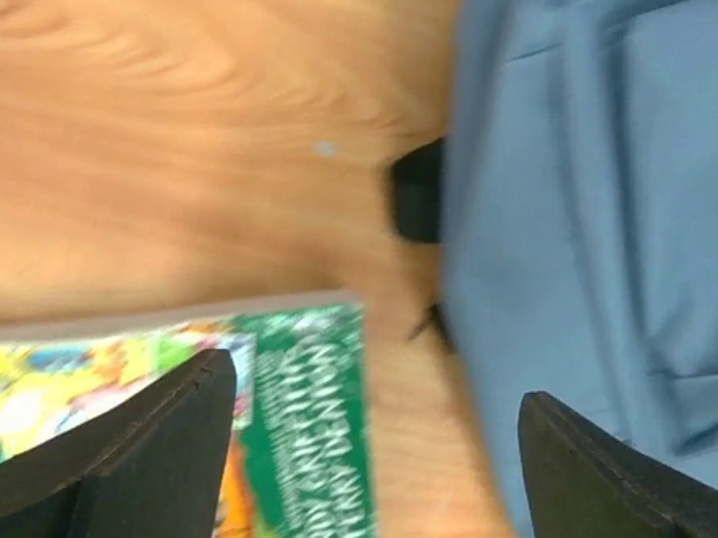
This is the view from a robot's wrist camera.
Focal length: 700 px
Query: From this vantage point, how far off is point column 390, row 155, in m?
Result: 0.307 meters
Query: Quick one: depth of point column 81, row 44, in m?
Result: 0.283 meters
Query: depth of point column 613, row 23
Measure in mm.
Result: 237 millimeters
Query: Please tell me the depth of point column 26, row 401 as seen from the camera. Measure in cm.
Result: 25.8 centimeters
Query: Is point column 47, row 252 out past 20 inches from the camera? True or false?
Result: false
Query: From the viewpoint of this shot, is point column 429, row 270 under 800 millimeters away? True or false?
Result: true
